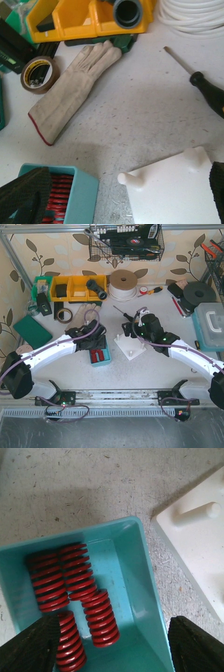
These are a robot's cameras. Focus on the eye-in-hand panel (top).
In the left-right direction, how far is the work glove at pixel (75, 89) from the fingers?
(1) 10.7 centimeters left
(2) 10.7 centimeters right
1

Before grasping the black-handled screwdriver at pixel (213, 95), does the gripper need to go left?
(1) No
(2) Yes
1

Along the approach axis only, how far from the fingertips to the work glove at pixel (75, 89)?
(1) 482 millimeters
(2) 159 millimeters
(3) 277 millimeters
3

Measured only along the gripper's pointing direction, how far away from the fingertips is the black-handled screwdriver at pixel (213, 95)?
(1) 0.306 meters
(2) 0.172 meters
2

